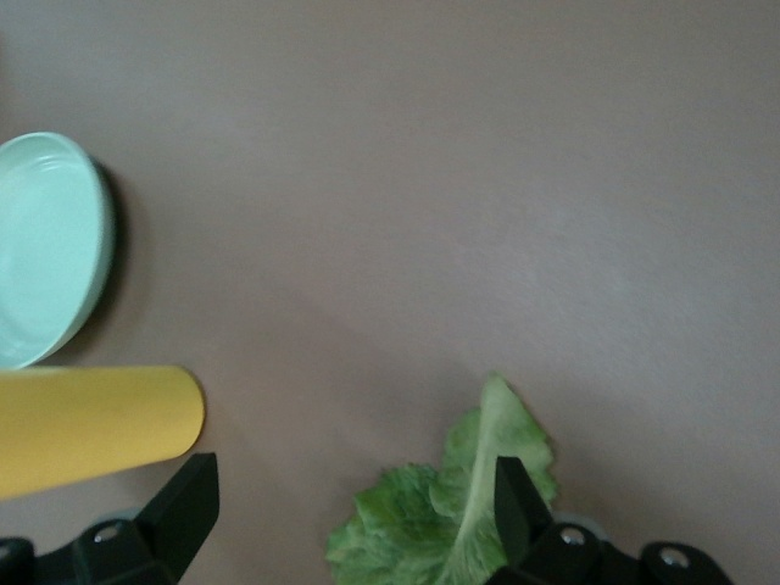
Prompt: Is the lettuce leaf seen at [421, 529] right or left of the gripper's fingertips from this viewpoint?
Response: Right.

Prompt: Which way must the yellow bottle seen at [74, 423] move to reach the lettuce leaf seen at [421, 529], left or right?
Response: Right.

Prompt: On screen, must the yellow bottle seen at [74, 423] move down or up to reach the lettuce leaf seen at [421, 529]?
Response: Down.

